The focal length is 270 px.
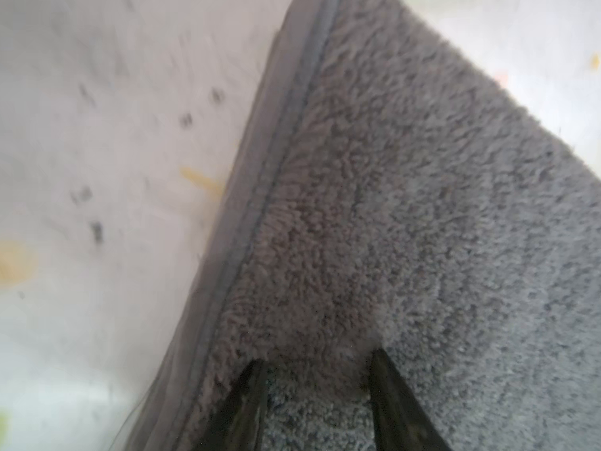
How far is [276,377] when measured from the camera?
9.6 centimetres

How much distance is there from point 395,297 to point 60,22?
0.126 metres

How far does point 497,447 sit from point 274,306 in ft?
0.392

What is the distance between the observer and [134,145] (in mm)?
83

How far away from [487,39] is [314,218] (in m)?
0.099

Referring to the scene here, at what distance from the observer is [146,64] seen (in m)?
0.079

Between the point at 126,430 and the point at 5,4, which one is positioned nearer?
the point at 5,4

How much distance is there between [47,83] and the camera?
0.076 meters

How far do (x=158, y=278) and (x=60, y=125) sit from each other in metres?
0.049

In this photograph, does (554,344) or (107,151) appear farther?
(554,344)

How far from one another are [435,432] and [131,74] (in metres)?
0.117

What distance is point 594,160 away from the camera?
0.415ft

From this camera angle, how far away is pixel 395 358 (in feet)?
0.333

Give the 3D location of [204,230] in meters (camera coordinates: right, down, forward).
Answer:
(-0.031, 0.001, 0.092)

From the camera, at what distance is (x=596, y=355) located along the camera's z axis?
0.386 feet

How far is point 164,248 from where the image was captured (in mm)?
91

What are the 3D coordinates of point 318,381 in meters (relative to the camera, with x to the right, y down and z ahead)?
(0.007, 0.052, 0.098)

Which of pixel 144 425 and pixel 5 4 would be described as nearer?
pixel 5 4

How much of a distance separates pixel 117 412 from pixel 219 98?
105 mm

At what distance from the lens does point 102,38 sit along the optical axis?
0.249 feet

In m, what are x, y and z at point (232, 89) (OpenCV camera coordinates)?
(-0.021, -0.040, 0.085)
